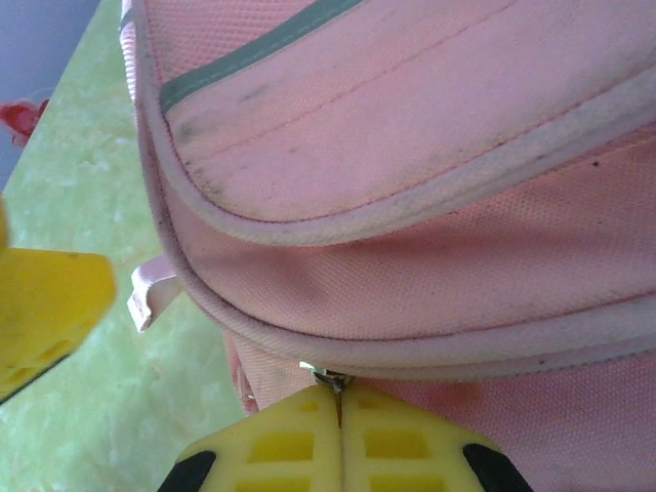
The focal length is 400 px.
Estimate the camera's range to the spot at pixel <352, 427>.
Approx. 6.9 centimetres.
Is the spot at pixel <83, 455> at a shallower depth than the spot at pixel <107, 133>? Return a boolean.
True
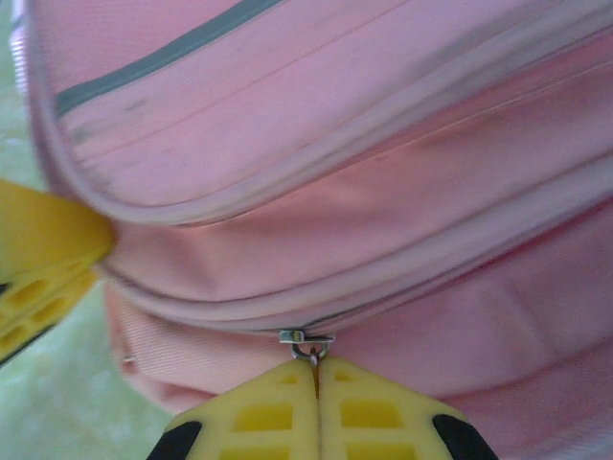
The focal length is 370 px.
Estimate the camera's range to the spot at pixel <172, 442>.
Approx. 5.8 centimetres.
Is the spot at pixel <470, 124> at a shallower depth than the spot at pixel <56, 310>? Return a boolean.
True
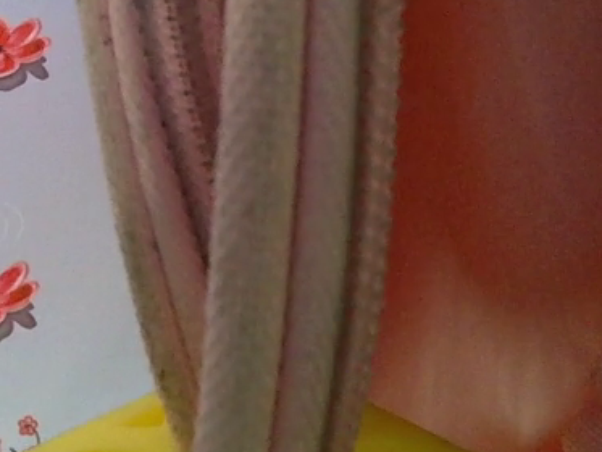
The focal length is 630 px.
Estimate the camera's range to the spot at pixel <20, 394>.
Approx. 64.9 centimetres.
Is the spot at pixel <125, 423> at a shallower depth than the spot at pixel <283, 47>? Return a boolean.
False
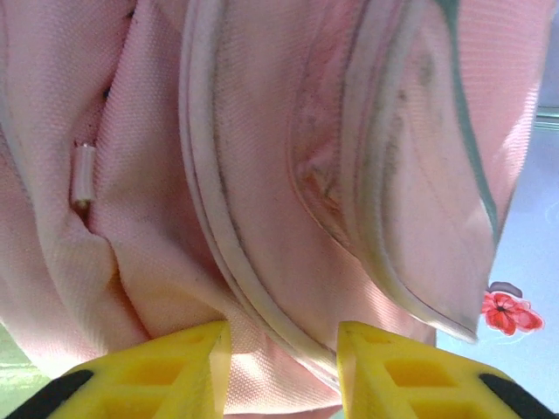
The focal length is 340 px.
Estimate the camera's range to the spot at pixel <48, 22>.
Approx. 6.3 centimetres.
